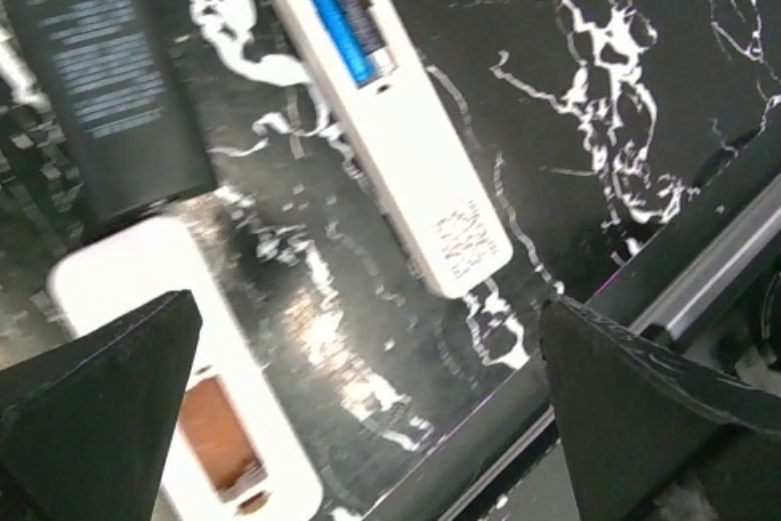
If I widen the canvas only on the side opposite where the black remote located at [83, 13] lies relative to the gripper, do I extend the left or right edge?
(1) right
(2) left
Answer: (1)
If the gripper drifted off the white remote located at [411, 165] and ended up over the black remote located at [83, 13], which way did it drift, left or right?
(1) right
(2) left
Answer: (2)
